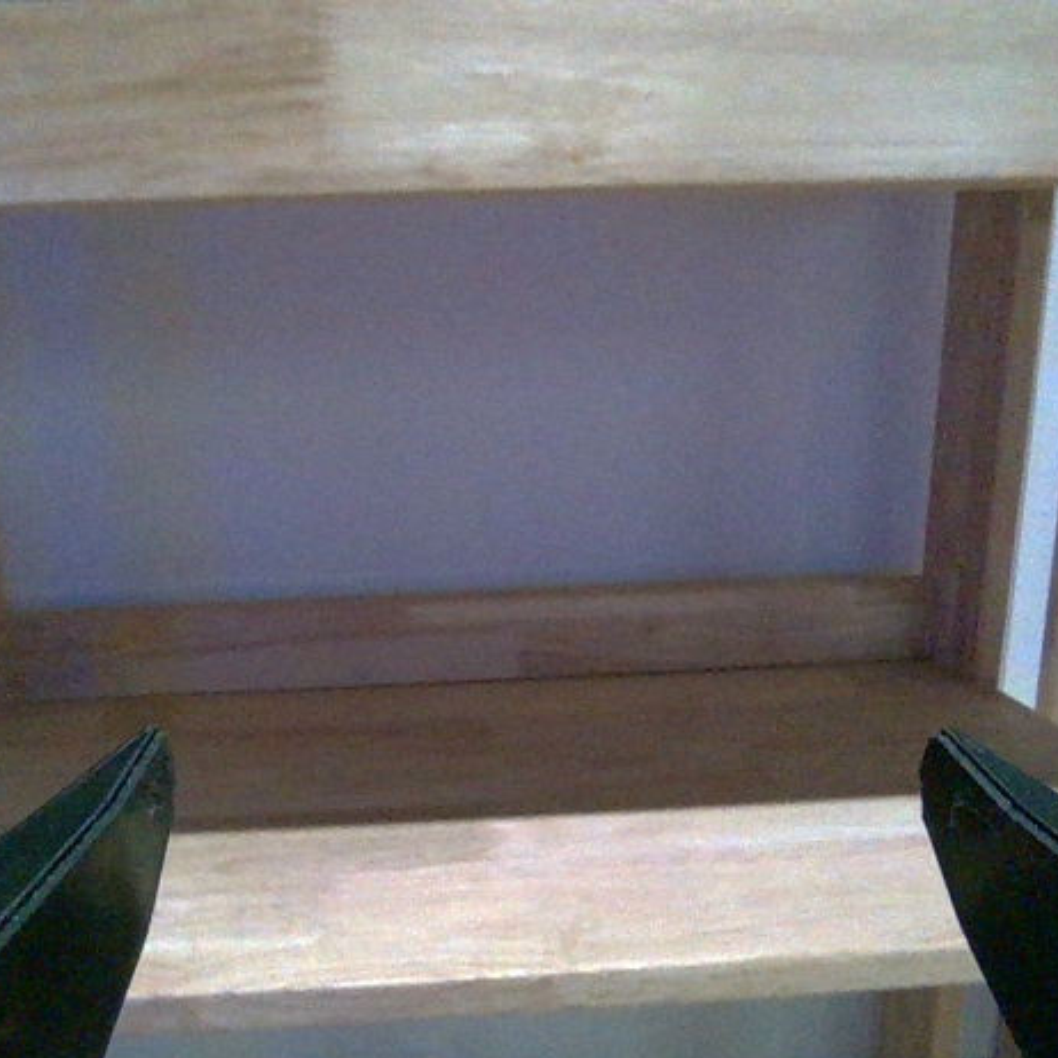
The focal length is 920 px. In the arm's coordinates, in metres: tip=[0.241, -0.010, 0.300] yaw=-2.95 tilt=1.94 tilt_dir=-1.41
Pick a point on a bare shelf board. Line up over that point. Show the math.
Bare shelf board: pixel (488, 905)
Spot straight below the gripper: below the picture
Gap right in the picture ≈ -0.006 m
Gap up in the picture ≈ 0.252 m
Picture right, in the arm's axes = (cos(yaw), sin(yaw)) = (cos(-2.95), sin(-2.95)) = (-0.982, -0.190)
Picture up, in the arm's axes = (-sin(yaw), cos(yaw)) = (0.190, -0.982)
Move = gap right · picture right + gap up · picture up = -0.006 · (-0.982, -0.190) + 0.252 · (0.190, -0.982) = (0.054, -0.246) m
Target = tip + move = (0.241, -0.010) + (0.054, -0.246) = (0.295, -0.256) m
Distance to move = √(0.054² + (-0.246)²) = 0.252 m
Lined up before the move (within 0.02 m)? 0.252 ≥ 0.02, so no
